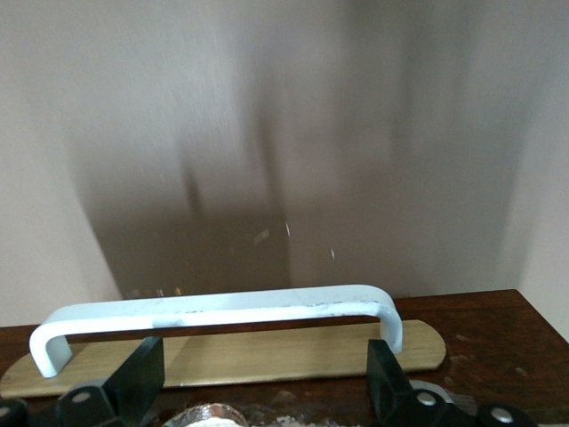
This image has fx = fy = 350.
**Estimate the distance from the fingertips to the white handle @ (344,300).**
Around 44 mm

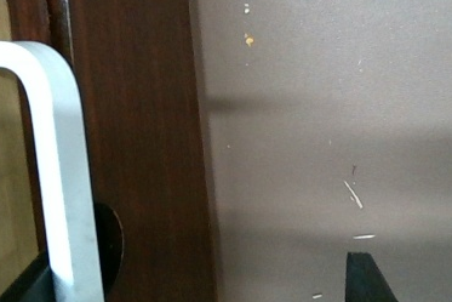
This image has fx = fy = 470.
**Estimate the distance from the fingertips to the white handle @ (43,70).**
Around 87 mm

